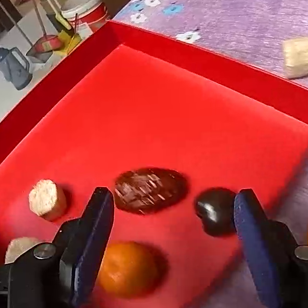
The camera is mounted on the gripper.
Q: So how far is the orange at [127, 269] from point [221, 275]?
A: About 50 millimeters.
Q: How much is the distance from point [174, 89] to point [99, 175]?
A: roughly 93 millimeters
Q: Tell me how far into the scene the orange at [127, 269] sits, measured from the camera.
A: Estimated at 150 millimeters.
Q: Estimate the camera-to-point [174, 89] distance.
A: Maybe 239 millimeters.
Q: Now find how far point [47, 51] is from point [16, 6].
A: Around 2104 millimeters, point to point.
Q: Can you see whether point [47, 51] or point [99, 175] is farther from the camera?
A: It's point [47, 51].
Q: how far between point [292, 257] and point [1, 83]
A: Estimated: 2639 millimeters.
